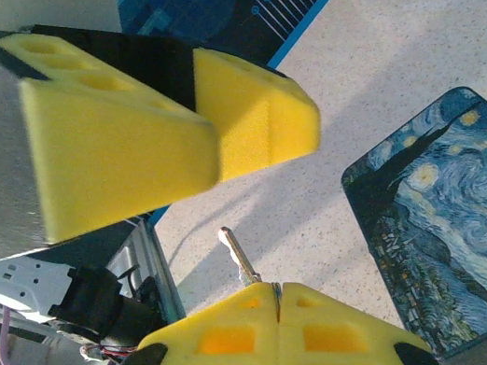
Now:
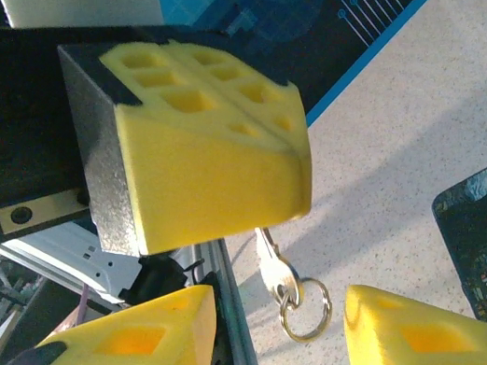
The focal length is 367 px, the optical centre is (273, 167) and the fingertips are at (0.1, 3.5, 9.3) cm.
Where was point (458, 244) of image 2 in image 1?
[363, 210]
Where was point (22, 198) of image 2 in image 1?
out of view
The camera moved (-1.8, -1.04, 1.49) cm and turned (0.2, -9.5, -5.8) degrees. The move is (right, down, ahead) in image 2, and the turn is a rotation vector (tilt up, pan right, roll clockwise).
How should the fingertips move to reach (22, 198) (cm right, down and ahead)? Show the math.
Match in image 1: out of view, so can't triangulate
Estimated depth ≈ 11.7 cm
Right of the camera = (x − centre x) × depth / focal length = (22 − 273) × 11.7 / 367 = -8.0 cm
Down from the camera = (y − centre y) × depth / focal length = (198 − 167) × 11.7 / 367 = 1.0 cm
Offset = (right, down, depth) − fingertips = (-8.0, 1.0, 11.7) − (0.1, 3.5, 9.3) = (-8.1, -2.5, 2.4) cm
Between the fingers? no
